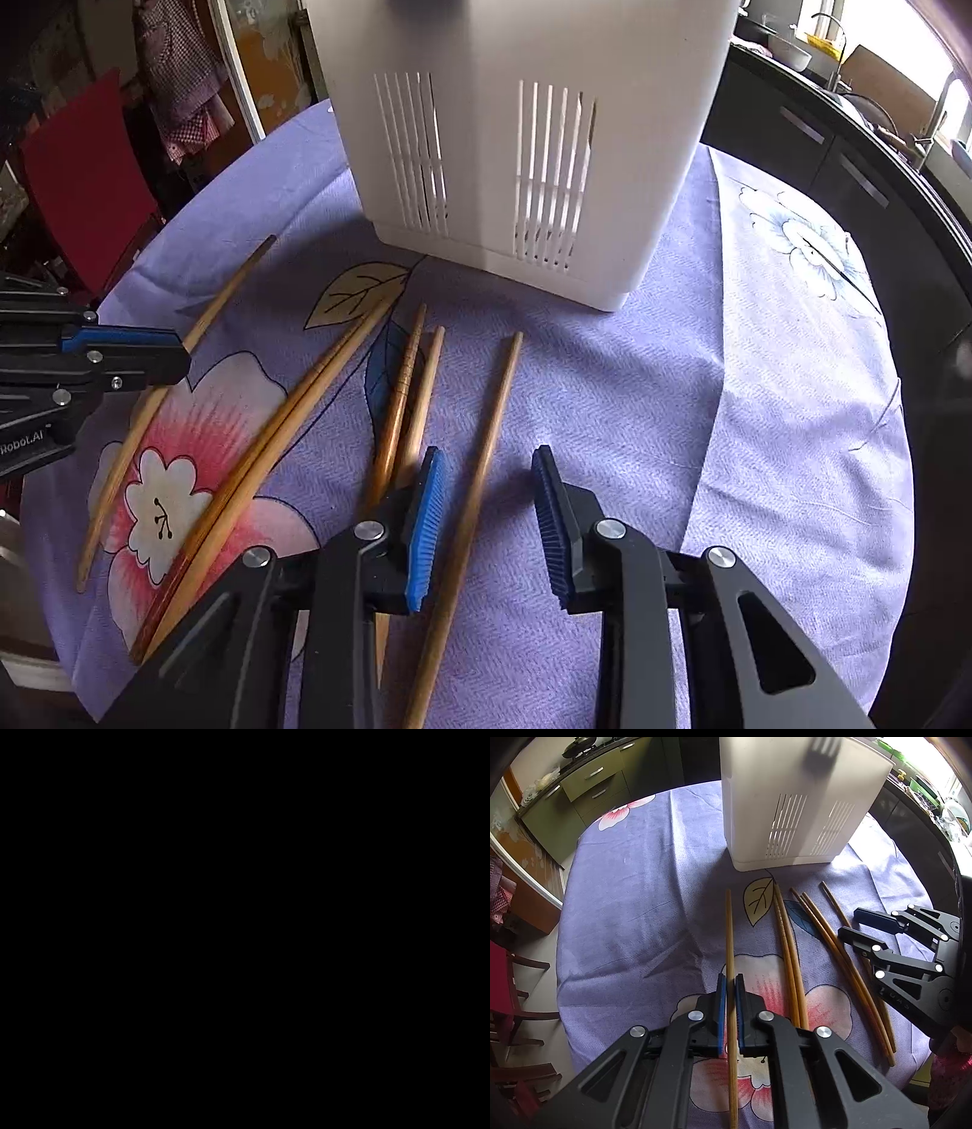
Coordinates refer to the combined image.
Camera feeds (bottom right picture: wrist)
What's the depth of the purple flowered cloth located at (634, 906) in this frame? 0.177 meters
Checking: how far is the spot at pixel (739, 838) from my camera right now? 0.142 meters
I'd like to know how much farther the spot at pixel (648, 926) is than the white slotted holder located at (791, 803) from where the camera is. 0.060 meters
